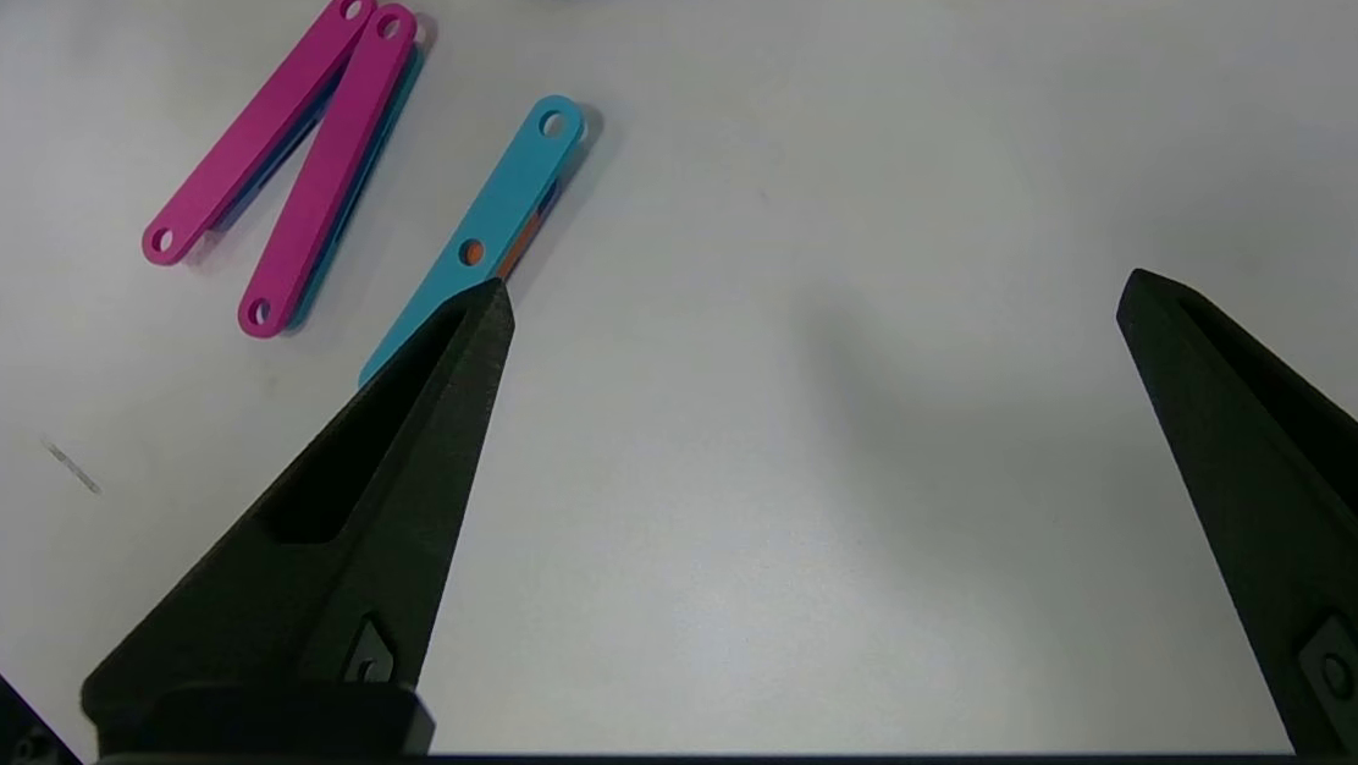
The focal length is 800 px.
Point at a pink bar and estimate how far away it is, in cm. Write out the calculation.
Location: (384, 48)
Opposite edges: (255, 336), (401, 6)
Size in the image = sqrt((401 - 255)^2 + (336 - 6)^2) = 361 px
True size: about 12.8 cm
Distance from the camera = focal length * true size / size in the image = 800 * 12.8 / 361 = 28.4 cm
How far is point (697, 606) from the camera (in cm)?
23.1
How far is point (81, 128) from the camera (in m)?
0.331
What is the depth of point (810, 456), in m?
0.231
